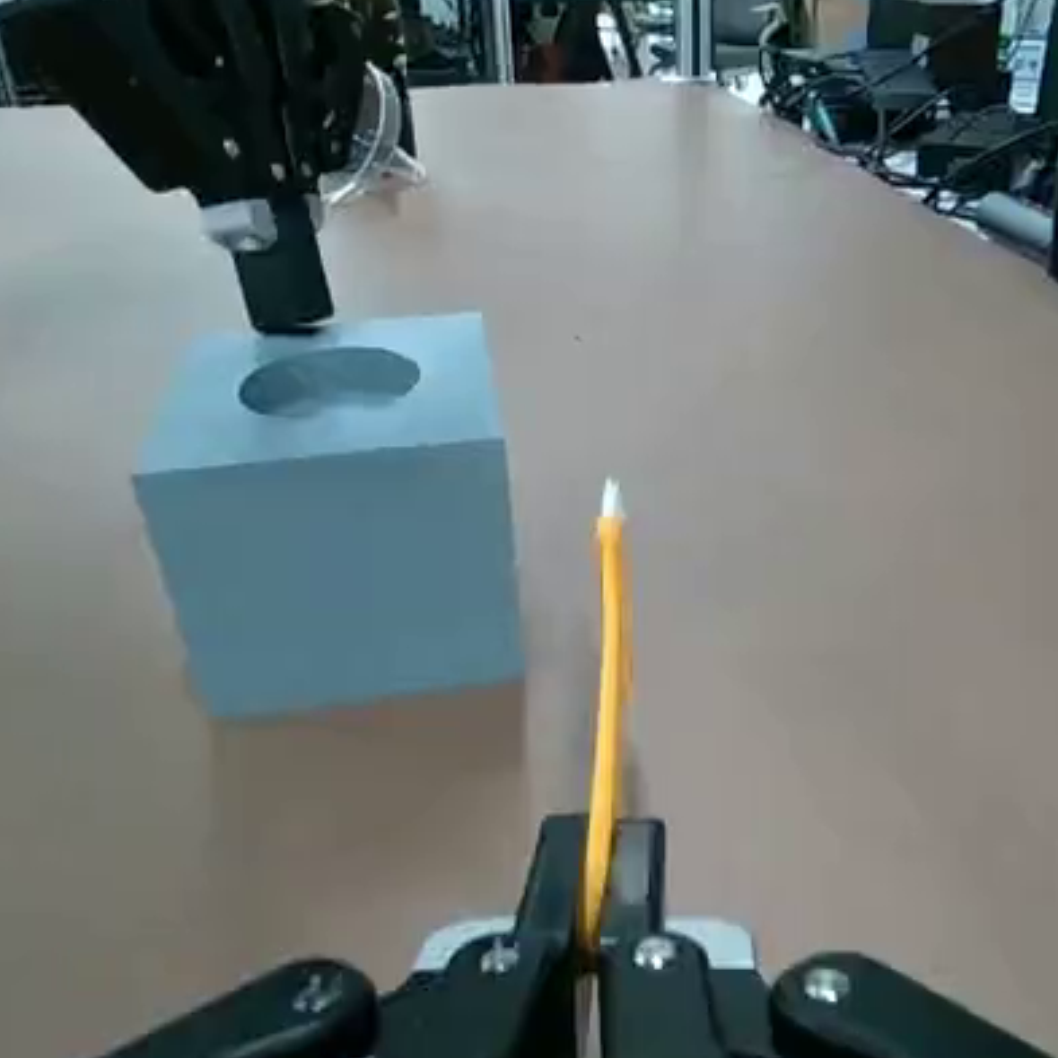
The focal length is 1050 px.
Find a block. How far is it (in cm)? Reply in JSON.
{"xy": [321, 483], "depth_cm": 25.2}
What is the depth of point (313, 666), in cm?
28.2
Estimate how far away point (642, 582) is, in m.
0.345
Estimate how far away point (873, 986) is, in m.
0.105
